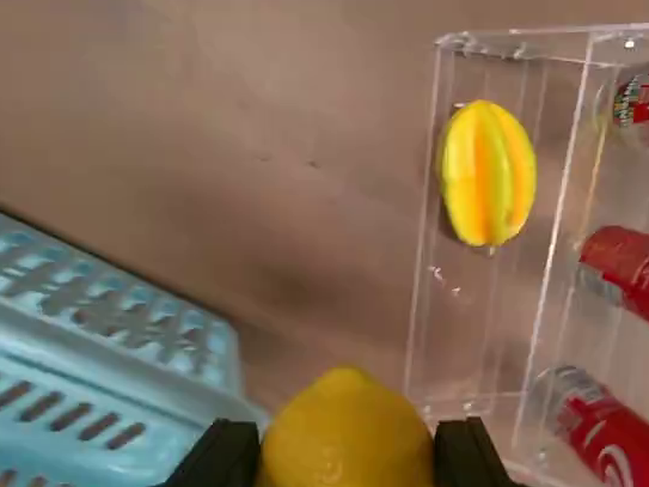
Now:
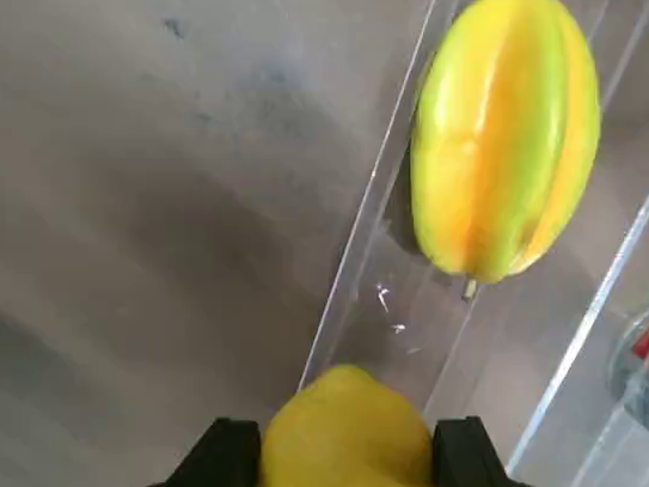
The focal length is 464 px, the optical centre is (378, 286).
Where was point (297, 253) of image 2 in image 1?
[392, 257]
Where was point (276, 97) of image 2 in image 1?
[365, 180]
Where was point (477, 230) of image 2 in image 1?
[485, 221]
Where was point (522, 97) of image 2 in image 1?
[489, 156]
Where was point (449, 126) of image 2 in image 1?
[458, 176]
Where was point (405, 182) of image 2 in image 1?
[443, 207]
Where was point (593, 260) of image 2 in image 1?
[564, 216]
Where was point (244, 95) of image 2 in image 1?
[350, 183]
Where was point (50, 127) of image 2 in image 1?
[264, 225]
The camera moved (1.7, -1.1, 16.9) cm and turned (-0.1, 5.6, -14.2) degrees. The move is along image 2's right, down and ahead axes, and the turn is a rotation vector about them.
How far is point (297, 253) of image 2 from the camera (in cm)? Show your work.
Match in image 1: (392, 257)
Lens distortion: small
Corrected for the turn = (392, 257) rotated by (0.1, -5.6, 14.2) degrees = (354, 255)
Parallax in x = 354 - 297 = 57 px
Pixels from centre = 354 - 378 = -24 px
Depth = (focal length × move right - pixels from centre × move ahead) / parallax = (464 × 1.7 - (-24) × 16.9) / 57 = (788.8 - (-405.6)) / 57 = 1194.4 / 57 = 21.0 cm
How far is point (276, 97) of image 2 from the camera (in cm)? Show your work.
Match in image 1: (365, 180)
Lens distortion: small
Corrected for the turn = (365, 180) rotated by (0.1, -5.6, 14.2) degrees = (347, 173)
Parallax in y = 173 - 97 = 76 px
Pixels from centre = 173 - 286 = -113 px
Depth = (focal length × move down - pixels from centre × move ahead) / parallax = (464 × (-1.1) - (-113) × 16.9) / 76 = (-510.4 - (-1909.7)) / 76 = 1399.3 / 76 = 18.4 cm
